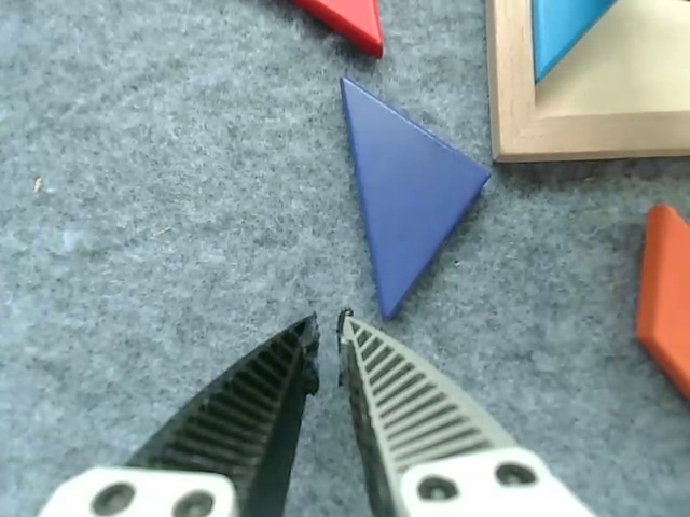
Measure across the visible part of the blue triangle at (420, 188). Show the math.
Actual size ≈ 3.3 cm
Opposite edges: (360, 199), (487, 176)
Size in pixels = √((487 − 360)² + (199 − 176)²) = 129 px
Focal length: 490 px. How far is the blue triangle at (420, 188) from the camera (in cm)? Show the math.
Depth = focal length × actual size ÷ size in pixels = 490 × 3.3 ÷ 129 = 12.5 cm
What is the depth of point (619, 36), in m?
0.132
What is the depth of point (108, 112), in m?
0.140
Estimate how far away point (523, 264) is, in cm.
13.2
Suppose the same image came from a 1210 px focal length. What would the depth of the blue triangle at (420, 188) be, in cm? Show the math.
Depth = focal length × actual size ÷ size in pixels = 1210 × 3.3 ÷ 129 = 31.0 cm
